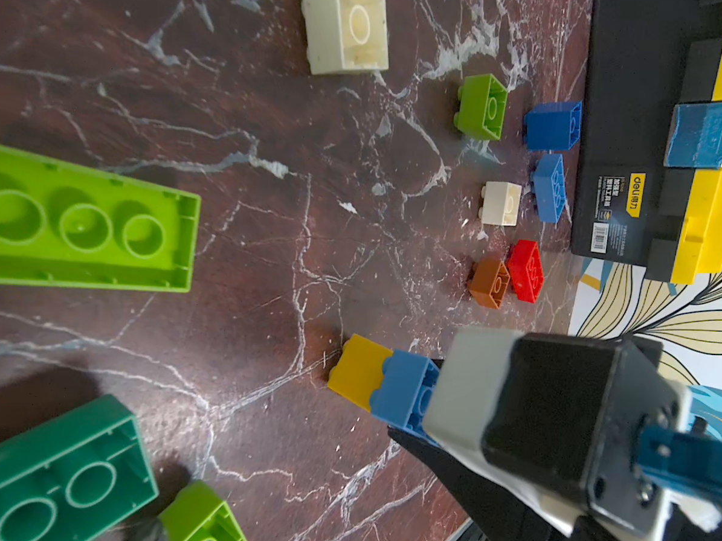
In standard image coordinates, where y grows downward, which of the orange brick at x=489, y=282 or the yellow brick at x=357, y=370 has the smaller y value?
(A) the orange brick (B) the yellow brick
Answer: (A) the orange brick
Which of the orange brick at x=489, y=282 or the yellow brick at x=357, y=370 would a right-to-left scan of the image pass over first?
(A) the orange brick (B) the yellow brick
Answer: (A) the orange brick
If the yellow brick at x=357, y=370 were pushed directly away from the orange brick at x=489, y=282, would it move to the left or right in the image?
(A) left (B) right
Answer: (A) left
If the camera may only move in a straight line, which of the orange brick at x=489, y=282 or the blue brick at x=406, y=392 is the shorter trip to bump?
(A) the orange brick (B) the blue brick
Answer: (B) the blue brick
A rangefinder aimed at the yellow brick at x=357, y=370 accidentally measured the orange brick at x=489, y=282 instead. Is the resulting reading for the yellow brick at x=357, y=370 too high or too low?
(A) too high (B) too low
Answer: (A) too high
